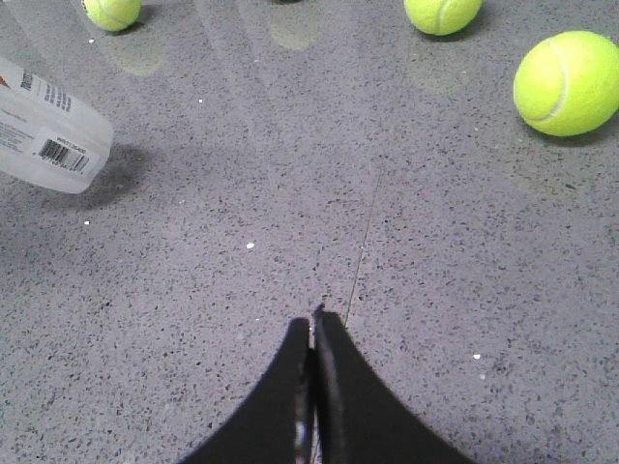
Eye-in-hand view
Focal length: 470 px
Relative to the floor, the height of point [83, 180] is four centimetres.
